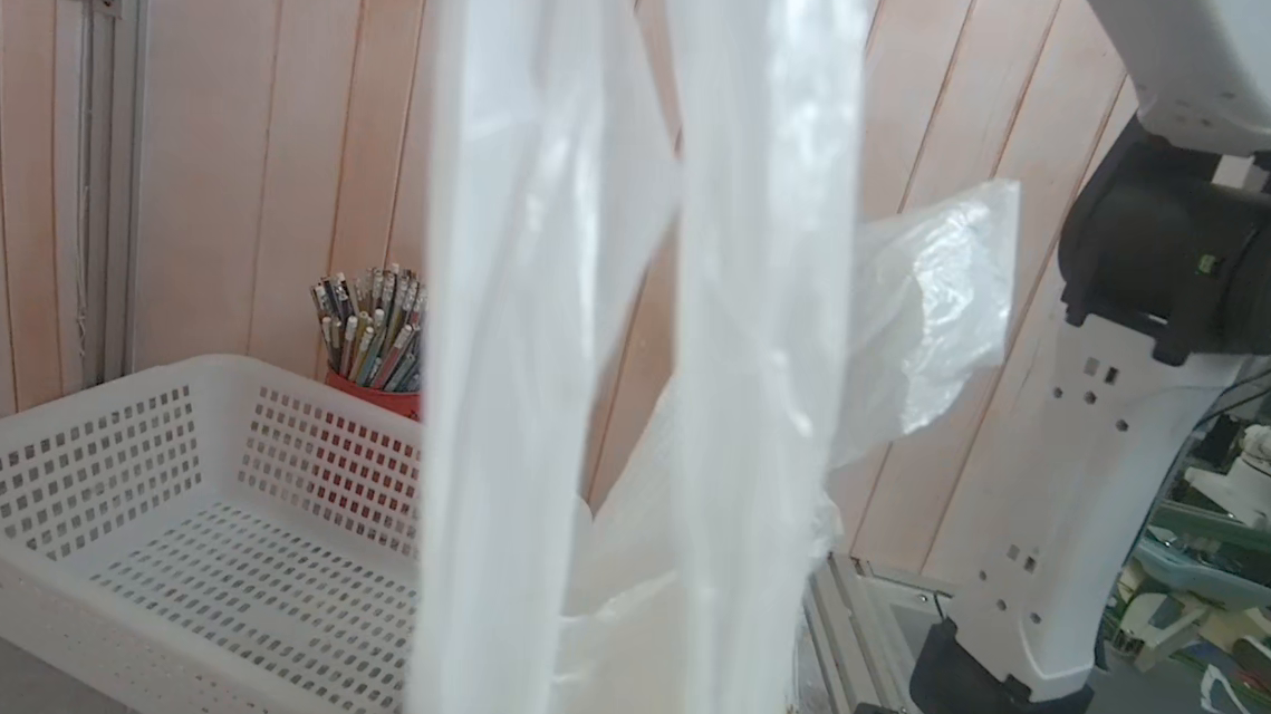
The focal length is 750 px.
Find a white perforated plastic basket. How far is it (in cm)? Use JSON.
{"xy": [173, 521], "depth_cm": 57.1}
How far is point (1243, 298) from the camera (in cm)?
32.5
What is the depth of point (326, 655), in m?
0.49
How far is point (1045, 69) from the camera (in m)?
0.65
